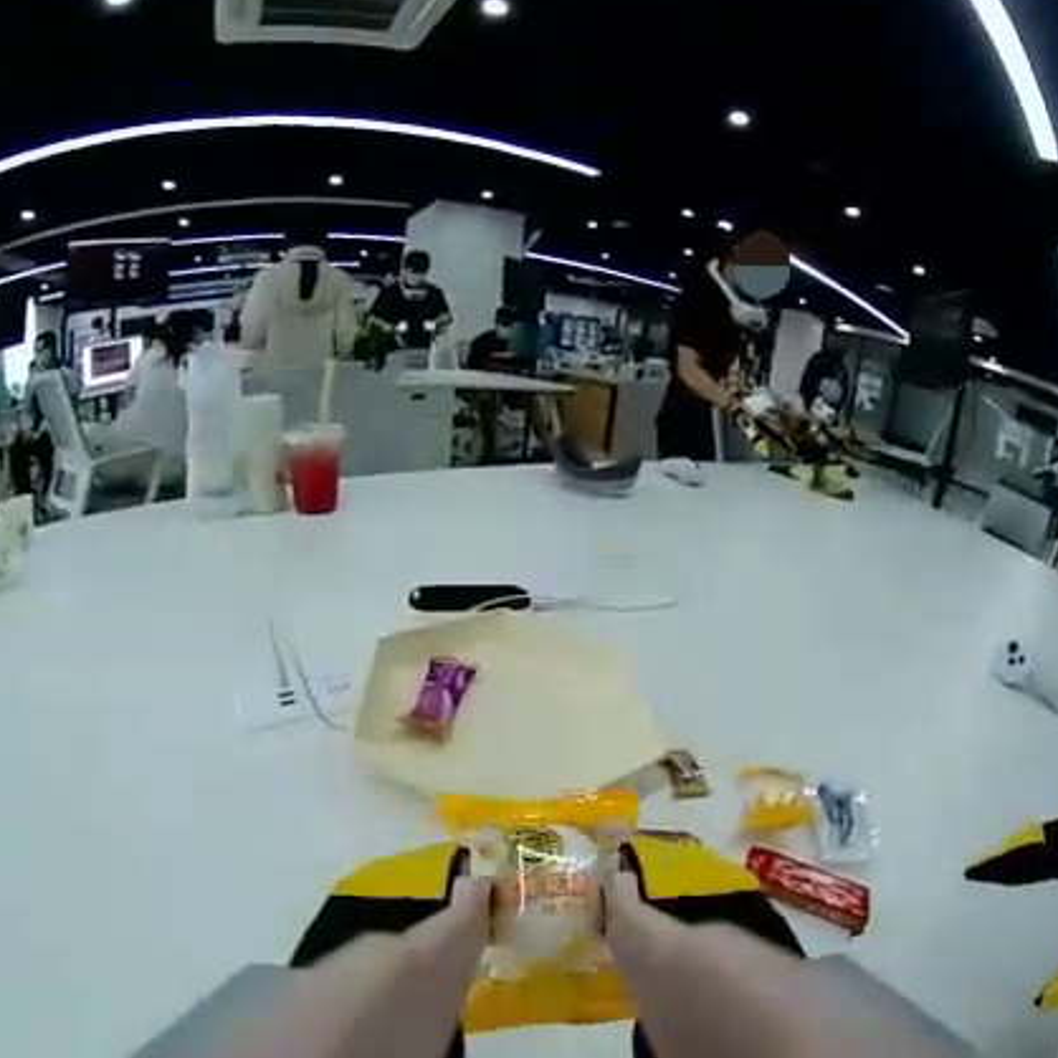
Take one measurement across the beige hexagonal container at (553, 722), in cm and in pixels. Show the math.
Real span: about 19.6 cm
Opposite edges: (360, 704), (646, 704)
Span in pixels = 646 - 360 = 286 px
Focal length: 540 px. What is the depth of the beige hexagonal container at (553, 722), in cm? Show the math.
Distance = focal length * real span / span in pixels = 540 * 19.6 / 286 = 37.0 cm
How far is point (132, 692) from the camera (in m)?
0.341
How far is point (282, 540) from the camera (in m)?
0.636
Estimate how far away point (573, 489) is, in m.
0.956
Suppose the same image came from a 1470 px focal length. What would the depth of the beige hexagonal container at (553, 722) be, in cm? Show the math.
Distance = focal length * real span / span in pixels = 1470 * 19.6 / 286 = 100.7 cm
